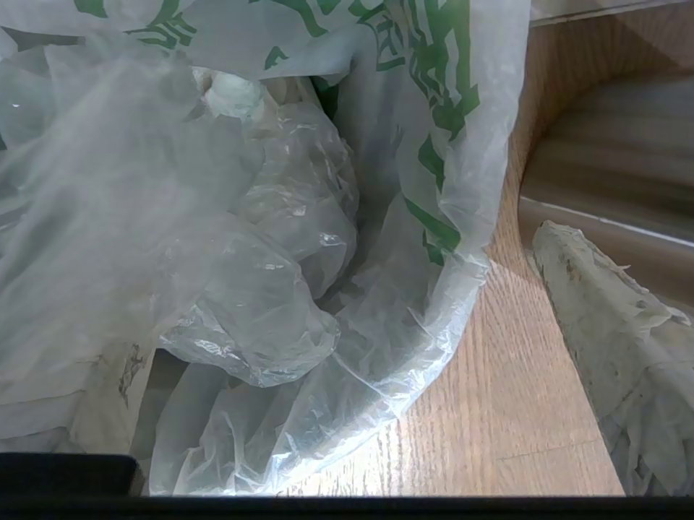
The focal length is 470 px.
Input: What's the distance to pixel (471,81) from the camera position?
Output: 11.3 cm.
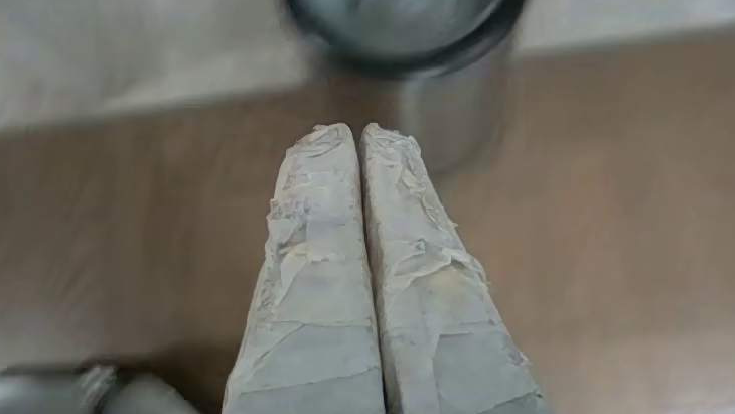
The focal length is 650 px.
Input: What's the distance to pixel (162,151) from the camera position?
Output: 84.7 cm.
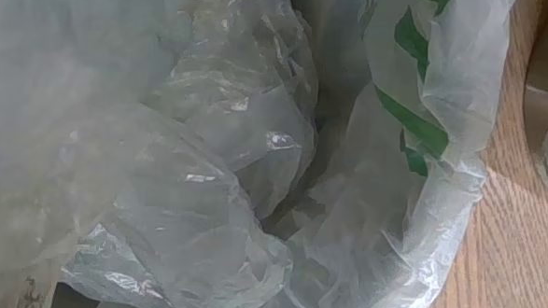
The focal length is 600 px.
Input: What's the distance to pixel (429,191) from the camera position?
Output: 12.5 cm.
